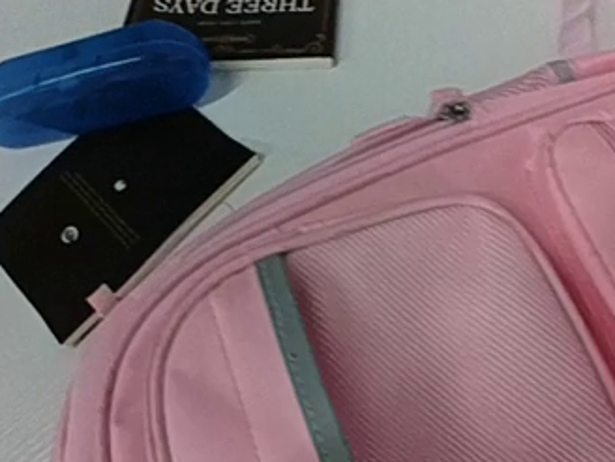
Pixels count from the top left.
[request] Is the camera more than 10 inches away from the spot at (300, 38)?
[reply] Yes.
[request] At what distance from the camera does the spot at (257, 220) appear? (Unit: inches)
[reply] Approximately 9.8 inches.
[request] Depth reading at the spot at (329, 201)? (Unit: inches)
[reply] Approximately 9.7 inches.
